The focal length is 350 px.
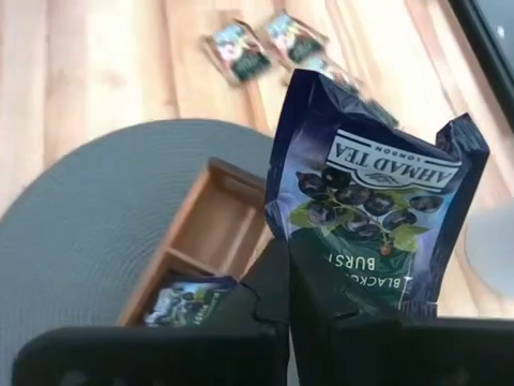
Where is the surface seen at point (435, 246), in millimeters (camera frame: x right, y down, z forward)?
(61, 18, 119)

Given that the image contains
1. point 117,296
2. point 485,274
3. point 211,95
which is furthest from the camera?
point 211,95

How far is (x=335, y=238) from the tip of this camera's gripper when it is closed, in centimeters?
2.0

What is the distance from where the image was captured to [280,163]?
11.6cm

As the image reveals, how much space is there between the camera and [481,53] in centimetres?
44.9

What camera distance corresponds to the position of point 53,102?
14.29 inches

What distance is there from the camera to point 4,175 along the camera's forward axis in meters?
0.33

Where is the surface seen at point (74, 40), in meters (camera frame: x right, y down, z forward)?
(-0.210, -0.175, 0.394)

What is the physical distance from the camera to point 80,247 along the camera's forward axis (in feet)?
1.03

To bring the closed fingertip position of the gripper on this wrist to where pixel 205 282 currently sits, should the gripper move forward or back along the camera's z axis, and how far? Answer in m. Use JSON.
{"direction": "forward", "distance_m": 0.158}

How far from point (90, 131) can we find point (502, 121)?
0.47 m

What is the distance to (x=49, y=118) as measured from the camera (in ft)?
1.17

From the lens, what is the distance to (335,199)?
0.12 meters

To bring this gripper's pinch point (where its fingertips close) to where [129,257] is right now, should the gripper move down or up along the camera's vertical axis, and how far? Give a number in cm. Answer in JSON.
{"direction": "down", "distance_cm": 4.0}

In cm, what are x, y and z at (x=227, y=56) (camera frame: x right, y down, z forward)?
(-3.4, -15.7, 40.0)

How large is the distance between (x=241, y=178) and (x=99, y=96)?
20.1 centimetres

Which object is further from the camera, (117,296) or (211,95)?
(211,95)

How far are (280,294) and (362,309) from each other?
0.052 feet

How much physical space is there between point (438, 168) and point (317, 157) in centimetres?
3.9

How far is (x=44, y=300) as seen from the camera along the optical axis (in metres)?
0.29

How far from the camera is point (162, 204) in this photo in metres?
0.34

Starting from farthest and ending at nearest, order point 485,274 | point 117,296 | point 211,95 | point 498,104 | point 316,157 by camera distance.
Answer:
point 498,104
point 211,95
point 485,274
point 117,296
point 316,157

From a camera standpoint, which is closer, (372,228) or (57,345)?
(57,345)

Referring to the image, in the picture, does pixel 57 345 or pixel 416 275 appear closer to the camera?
pixel 57 345

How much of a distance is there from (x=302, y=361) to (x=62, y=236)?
29.9cm

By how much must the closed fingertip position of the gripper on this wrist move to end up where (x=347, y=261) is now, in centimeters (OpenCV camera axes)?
(2.2, 0.4, 1.0)
